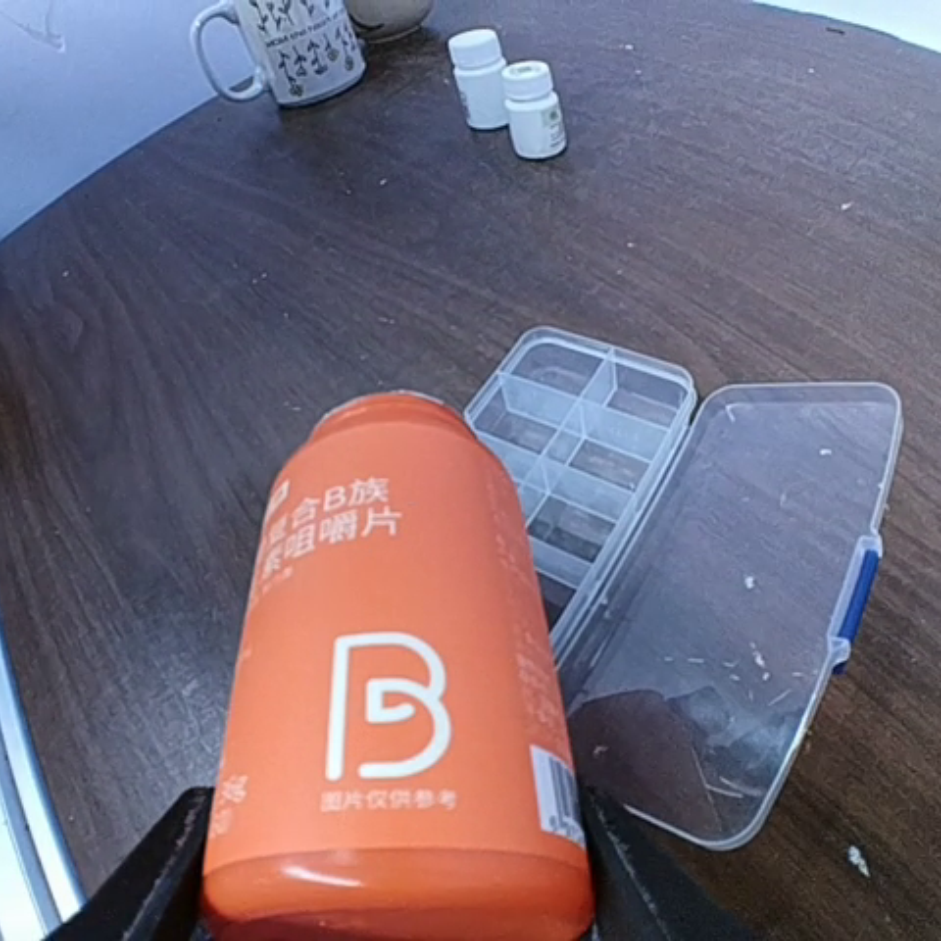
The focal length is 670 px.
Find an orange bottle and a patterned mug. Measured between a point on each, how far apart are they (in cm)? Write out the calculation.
Orange bottle: at (396, 792), depth ≈ 6.5 cm
Patterned mug: at (300, 40), depth ≈ 44.0 cm
Gap across the image ≈ 37.0 cm
Depth gap = 44.0 - 6.5 = 37.5 cm
Total distance = sqrt(gap across the image^2 + depth gap^2) = sqrt(37.0^2 + 37.5^2) = 52.7 cm
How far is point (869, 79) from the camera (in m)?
0.309
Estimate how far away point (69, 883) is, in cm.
17.0
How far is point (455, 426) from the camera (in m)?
0.124
